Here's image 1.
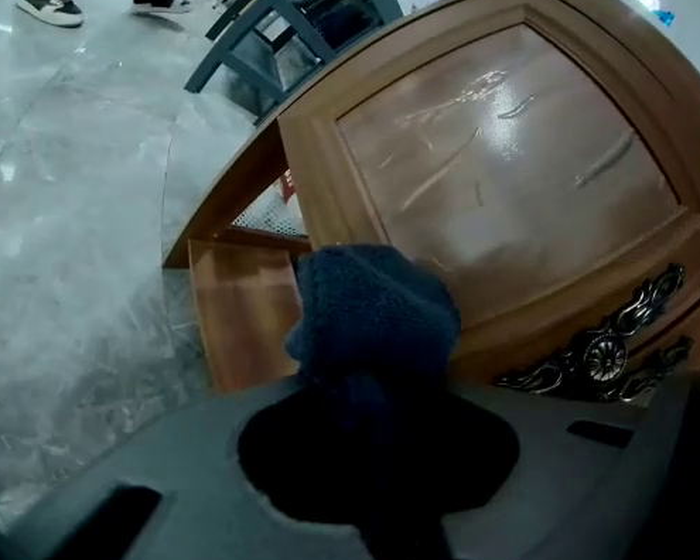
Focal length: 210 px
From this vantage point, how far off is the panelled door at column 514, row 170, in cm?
9cm

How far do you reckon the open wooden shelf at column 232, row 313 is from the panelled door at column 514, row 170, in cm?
40cm

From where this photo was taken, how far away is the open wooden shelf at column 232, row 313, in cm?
34cm

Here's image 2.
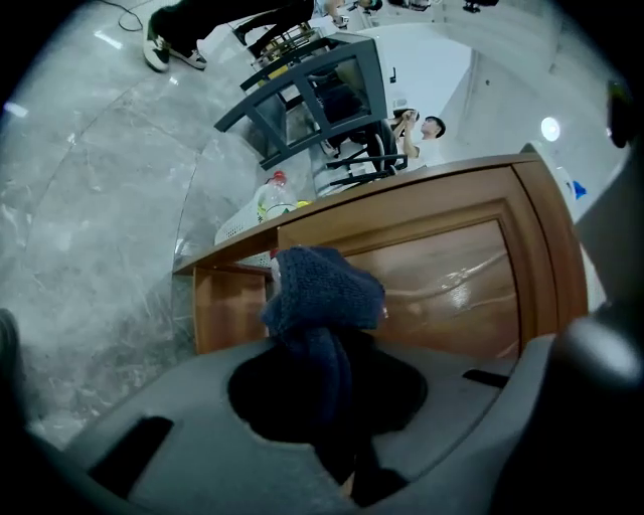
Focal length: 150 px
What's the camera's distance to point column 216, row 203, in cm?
51cm

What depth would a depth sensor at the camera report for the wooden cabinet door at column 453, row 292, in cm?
10cm

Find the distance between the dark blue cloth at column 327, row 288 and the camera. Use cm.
8cm

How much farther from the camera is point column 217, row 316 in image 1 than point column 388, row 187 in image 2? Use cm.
18cm

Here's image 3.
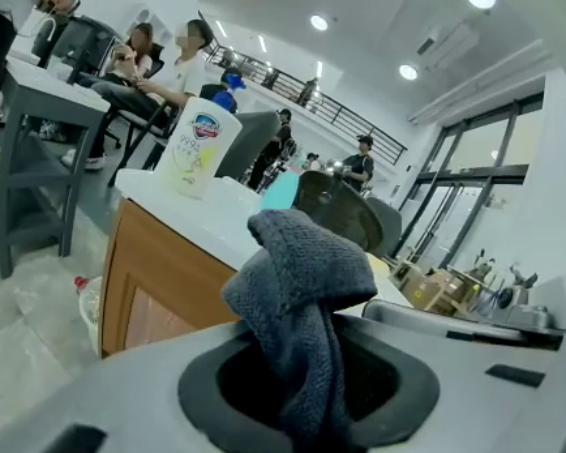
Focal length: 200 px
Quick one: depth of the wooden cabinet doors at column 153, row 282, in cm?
26cm

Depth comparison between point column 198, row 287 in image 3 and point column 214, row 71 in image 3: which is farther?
Point column 214, row 71 in image 3

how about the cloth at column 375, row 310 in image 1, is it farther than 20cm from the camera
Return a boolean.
False

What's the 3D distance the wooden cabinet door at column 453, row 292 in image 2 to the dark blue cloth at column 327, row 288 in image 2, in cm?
11cm

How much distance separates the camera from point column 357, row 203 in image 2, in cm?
14cm

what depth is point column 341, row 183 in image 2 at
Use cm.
101cm

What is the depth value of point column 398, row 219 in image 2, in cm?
13cm

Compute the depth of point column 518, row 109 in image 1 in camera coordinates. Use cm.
8cm

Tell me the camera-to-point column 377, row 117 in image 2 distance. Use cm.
58cm

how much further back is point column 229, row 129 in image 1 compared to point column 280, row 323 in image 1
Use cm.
23cm

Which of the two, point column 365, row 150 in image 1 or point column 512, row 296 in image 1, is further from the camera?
Point column 365, row 150 in image 1

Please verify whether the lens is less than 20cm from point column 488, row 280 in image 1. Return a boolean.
True

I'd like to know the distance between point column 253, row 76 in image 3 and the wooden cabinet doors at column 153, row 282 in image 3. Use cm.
701cm

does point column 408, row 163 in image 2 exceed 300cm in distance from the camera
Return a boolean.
False

